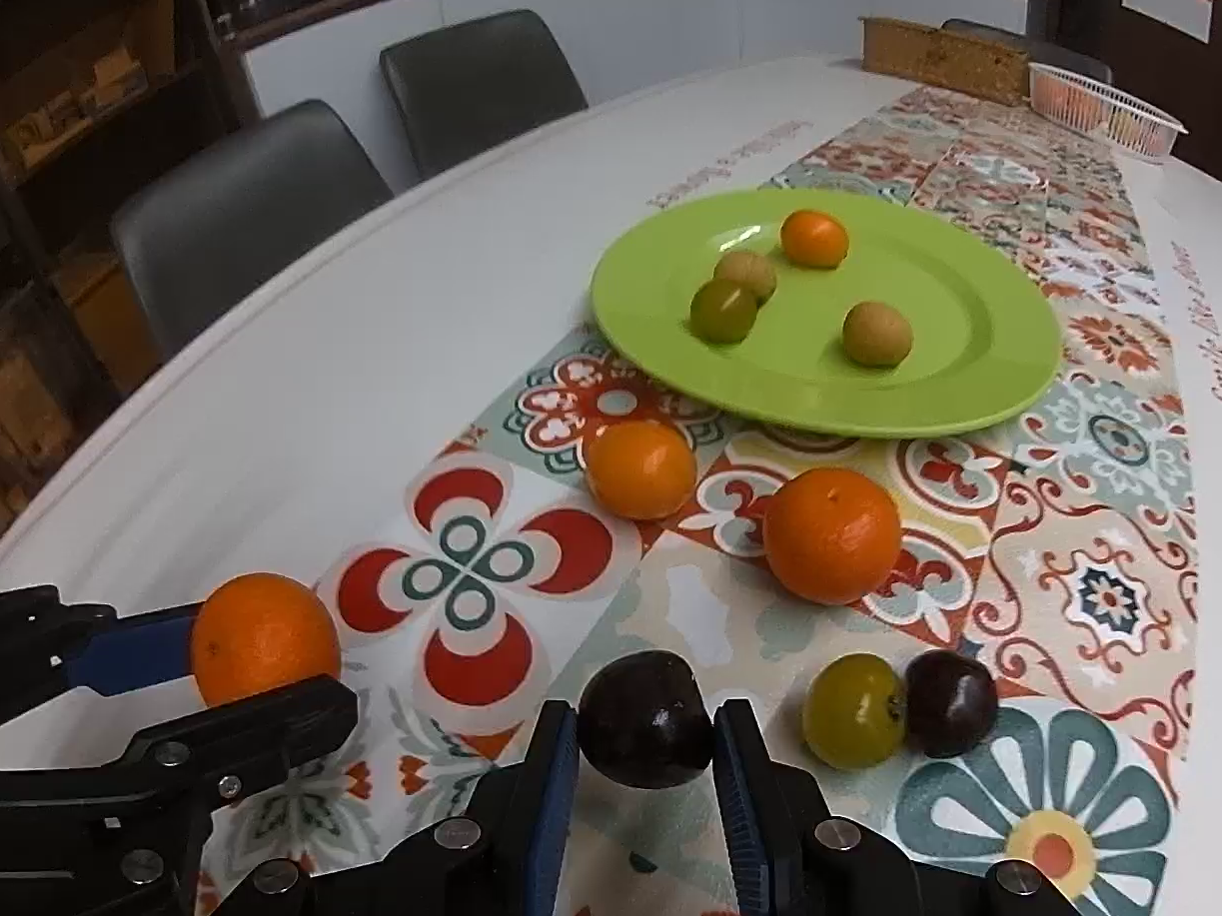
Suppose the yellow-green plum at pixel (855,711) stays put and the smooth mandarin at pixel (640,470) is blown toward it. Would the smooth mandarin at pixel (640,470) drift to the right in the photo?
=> yes
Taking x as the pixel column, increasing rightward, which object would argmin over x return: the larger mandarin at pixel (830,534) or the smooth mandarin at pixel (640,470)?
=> the smooth mandarin
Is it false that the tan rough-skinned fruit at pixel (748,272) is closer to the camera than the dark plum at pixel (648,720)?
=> yes
